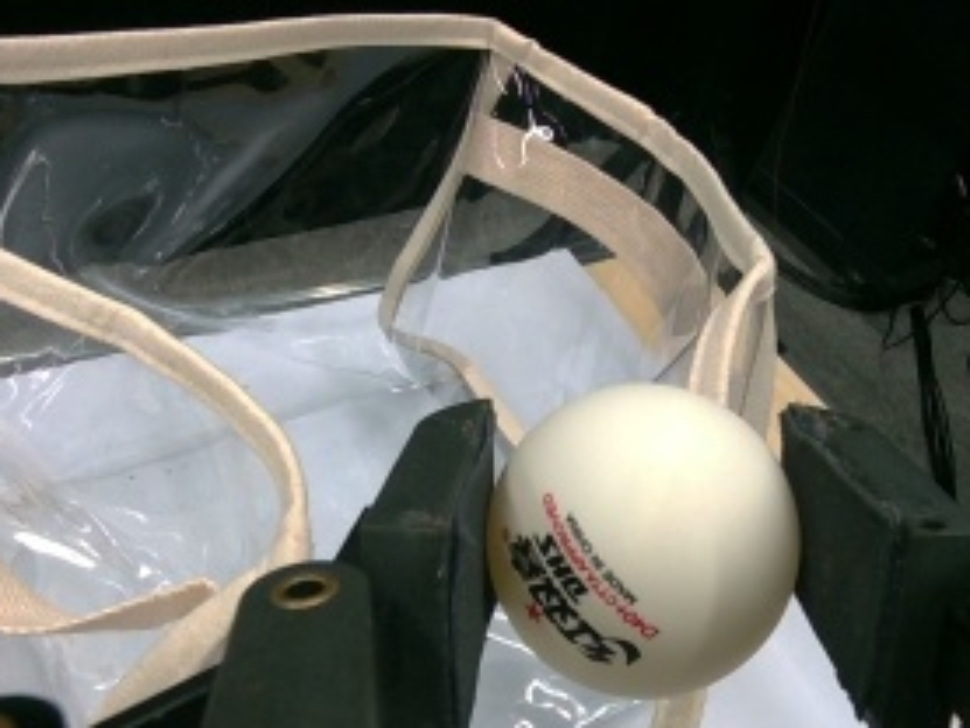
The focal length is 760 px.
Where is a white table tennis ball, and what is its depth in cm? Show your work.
Location: (642, 505)
Opposite edges: (642, 386), (642, 694)
Span in pixels = 694 - 386 = 308 px
Physical span: about 3.7 cm
Distance = focal length * physical span / span in pixels = 760 * 3.7 / 308 = 9.1 cm
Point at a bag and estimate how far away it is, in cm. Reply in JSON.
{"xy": [218, 243], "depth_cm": 28.5}
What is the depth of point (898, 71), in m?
1.272
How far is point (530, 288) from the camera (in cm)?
47.6
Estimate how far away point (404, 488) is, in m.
0.081
